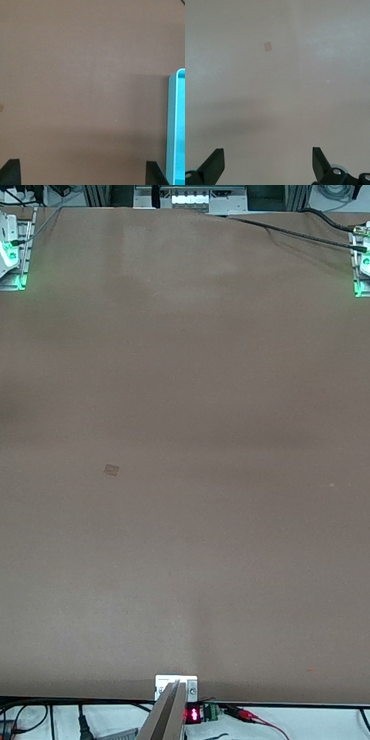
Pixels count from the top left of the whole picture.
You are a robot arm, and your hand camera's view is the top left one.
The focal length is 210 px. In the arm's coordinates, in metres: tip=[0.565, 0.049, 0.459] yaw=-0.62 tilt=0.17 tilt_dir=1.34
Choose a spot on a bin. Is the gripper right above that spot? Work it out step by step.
Bin: at (173, 121)
Going straight down, the gripper lands at: (104, 114)
Gap right in the picture ~ 0.179 m
Gap up in the picture ~ -0.011 m
Picture right, in the arm's axes = (cos(yaw), sin(yaw)) = (cos(-0.62), sin(-0.62)) = (0.814, -0.581)
Picture up, in the arm's axes = (-sin(yaw), cos(yaw)) = (0.581, 0.814)
Move = gap right * picture right + gap up * picture up = 0.179 * (0.814, -0.581) + (-0.011) * (0.581, 0.814) = (0.139, -0.113) m
New position = tip + move = (0.565, 0.049) + (0.139, -0.113) = (0.704, -0.064) m
Length of the move = sqrt(0.139**2 + (-0.113)**2) = 0.179 m
Lined up (within 0.02 m)? 0.179 >= 0.02, so no
